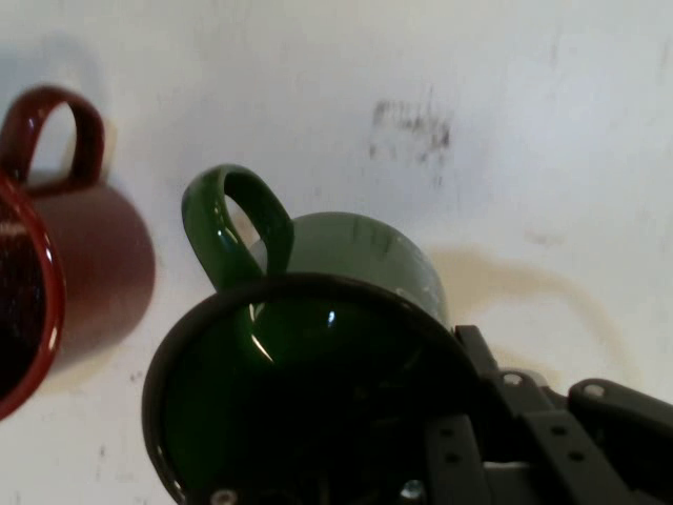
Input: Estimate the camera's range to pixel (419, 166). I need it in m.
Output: Approximately 0.279 meters.
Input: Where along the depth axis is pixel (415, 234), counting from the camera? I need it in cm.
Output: Approximately 28.2 centimeters.
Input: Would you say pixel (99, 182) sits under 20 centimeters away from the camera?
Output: Nope.
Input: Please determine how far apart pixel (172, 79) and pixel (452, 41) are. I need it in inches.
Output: Approximately 4.9 inches.
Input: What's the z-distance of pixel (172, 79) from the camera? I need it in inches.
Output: Approximately 11.4 inches.
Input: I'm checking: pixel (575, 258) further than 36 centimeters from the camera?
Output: Nope.
